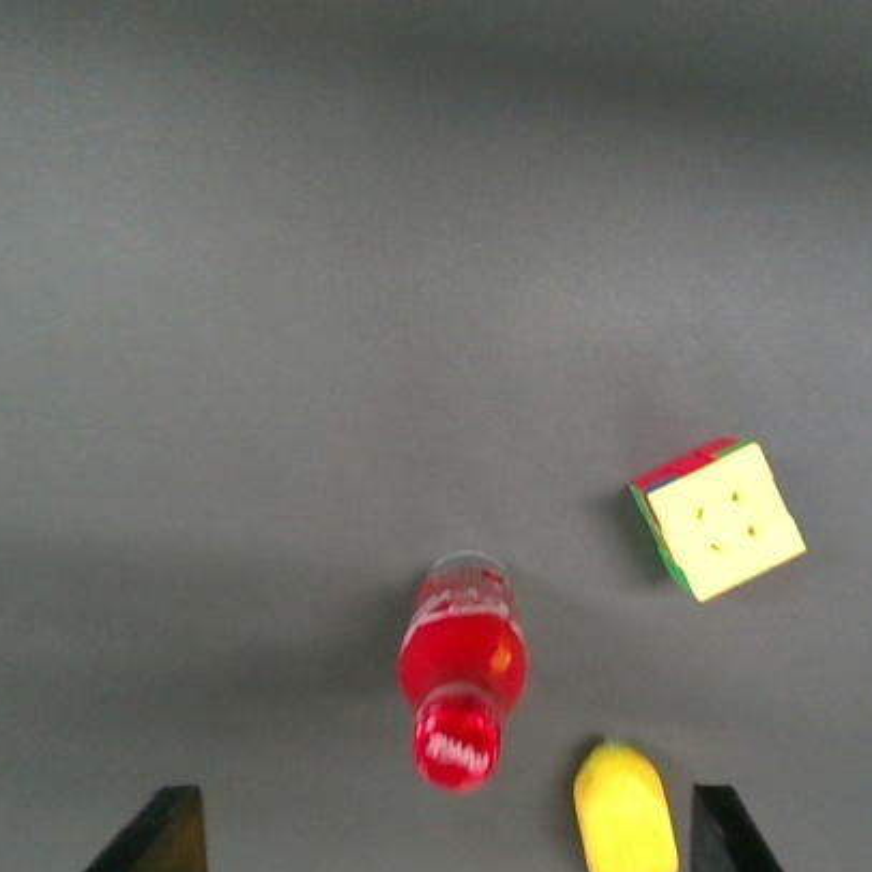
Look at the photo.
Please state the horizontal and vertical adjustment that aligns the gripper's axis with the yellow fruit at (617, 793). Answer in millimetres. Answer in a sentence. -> The in-plane displacement from the gripper axis to the yellow fruit at (617, 793) amounts to 67 millimetres to the right and 103 millimetres down.
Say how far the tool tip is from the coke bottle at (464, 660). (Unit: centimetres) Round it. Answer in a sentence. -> From the fingertips, the distance to the coke bottle at (464, 660) comes to 13 centimetres.
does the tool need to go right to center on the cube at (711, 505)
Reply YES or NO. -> YES
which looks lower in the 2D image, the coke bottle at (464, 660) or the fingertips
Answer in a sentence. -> The fingertips are lower in the 2D image.
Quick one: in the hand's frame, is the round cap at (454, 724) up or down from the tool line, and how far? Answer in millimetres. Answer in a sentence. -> For the arm to point straight at the round cap at (454, 724), its up/down shift in the gripper's own frame is 23 millimetres down.
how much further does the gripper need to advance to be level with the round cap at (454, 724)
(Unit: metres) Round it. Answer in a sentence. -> The round cap at (454, 724) lies ahead of the gripper tips, along the gripper axis, by 0.10 metres.
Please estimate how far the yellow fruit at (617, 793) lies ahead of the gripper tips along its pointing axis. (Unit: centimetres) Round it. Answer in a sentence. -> Only counting the approach direction, the yellow fruit at (617, 793) is forward of the fingertip plane by 21 centimetres.
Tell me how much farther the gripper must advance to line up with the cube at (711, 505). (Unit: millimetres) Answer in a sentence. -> For the fingertips to be even with the cube at (711, 505), the arm must advance 216 millimetres.
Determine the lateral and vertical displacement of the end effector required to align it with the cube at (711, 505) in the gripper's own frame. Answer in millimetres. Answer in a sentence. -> To center the cube at (711, 505) on the tool axis, the gripper moves 106 millimetres to the right and 31 millimetres up.
